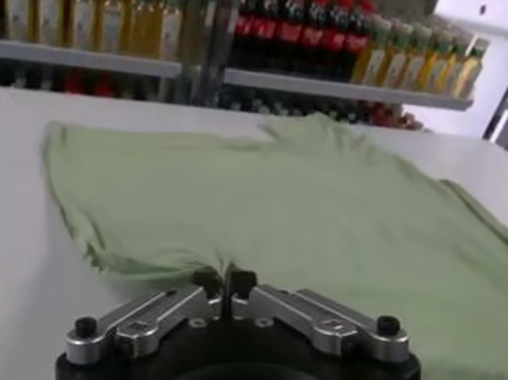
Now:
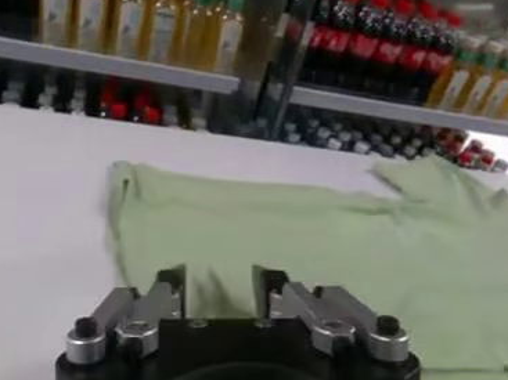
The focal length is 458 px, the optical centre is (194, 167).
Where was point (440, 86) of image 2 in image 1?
[361, 64]
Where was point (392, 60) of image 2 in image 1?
[315, 43]
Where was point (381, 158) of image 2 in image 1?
[272, 116]
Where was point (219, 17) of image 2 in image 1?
[160, 12]
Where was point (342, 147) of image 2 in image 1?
hidden
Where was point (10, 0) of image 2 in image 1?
out of view
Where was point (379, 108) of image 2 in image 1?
[308, 85]
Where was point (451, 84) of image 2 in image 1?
[371, 63]
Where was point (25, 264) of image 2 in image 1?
out of view
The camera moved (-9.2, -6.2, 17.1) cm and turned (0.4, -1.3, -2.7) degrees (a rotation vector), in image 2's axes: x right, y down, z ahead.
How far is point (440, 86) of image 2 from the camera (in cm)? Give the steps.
Same point in image 1: (361, 64)
Lens distortion: small
Corrected for the turn = (361, 64) rotated by (-0.4, 1.3, 2.7) degrees = (377, 75)
Parallax in x = 377 - 440 = -63 px
Pixels from centre = 377 - 194 = 183 px
Depth = (focal length × move right - pixels from centre × move ahead) / parallax = (458 × (-9.2) - 183 × 17.1) / (-63) = (-4213.6 - 3129.3) / (-63) = -7342.9 / (-63) = 116.6 cm
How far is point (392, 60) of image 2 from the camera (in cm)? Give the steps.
Same point in image 1: (315, 43)
Lens distortion: small
Corrected for the turn = (315, 43) rotated by (-0.4, 1.3, 2.7) degrees = (332, 52)
Parallax in x = 332 - 392 = -60 px
Pixels from centre = 332 - 194 = 138 px
Depth = (focal length × move right - pixels from centre × move ahead) / parallax = (458 × (-9.2) - 138 × 17.1) / (-60) = (-4213.6 - 2359.8) / (-60) = -6573.4 / (-60) = 109.6 cm
